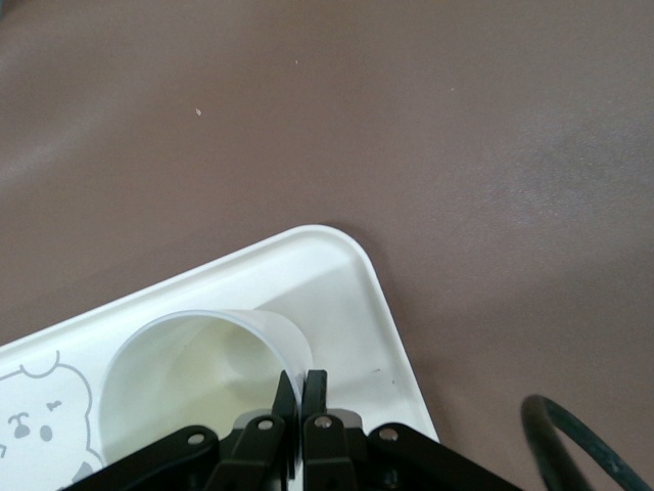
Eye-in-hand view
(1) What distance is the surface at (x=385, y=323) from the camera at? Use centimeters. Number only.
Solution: 20.6
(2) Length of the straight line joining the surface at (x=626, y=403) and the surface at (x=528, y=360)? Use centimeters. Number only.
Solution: 4.9
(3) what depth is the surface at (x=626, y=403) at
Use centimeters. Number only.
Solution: 19.3
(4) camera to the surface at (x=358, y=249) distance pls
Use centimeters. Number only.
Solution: 20.5
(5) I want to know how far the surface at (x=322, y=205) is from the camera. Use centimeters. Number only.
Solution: 22.1
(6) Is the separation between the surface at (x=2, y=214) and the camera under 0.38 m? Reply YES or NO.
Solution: YES
